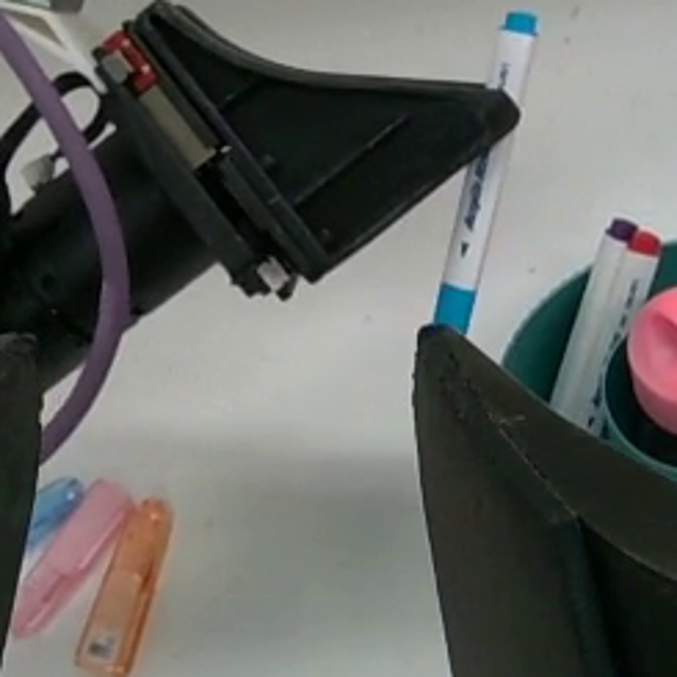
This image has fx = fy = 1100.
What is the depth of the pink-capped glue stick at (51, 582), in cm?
52.6
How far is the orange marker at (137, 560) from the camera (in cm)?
50.9
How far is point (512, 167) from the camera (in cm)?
58.9
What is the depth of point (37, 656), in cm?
52.7
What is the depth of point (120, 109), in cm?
33.2
